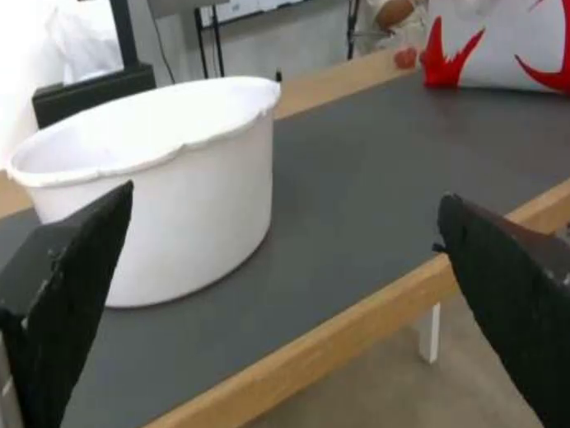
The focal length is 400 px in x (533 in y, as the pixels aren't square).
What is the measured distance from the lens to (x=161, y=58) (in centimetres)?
291.5

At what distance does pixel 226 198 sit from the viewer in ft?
0.931

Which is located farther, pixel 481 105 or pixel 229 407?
pixel 481 105

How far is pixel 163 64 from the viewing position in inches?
116.01

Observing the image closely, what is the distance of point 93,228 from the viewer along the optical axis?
9.6cm

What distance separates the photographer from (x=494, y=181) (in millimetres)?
382

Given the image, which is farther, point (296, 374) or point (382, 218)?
point (382, 218)

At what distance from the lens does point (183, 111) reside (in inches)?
17.21

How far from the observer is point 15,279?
3.10 inches

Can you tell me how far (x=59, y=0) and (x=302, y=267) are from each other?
65.2 cm

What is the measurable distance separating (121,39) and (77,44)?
8.96 inches

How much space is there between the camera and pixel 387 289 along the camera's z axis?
28.1cm

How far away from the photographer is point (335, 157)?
48.2cm

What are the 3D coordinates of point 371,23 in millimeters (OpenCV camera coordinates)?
(483, -817, 2307)

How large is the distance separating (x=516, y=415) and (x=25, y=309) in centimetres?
129.6

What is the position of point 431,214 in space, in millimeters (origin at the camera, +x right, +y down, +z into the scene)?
(124, -1, 352)

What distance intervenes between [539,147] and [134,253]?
1.314 ft

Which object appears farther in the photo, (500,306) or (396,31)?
(396,31)

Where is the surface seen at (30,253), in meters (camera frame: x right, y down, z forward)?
(-0.058, 0.007, 0.085)

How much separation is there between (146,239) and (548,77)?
0.511m

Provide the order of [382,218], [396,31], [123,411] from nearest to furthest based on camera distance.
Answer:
[123,411]
[382,218]
[396,31]

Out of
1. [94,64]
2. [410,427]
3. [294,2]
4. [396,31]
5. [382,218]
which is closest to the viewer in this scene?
[382,218]

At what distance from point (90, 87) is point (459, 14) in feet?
1.873
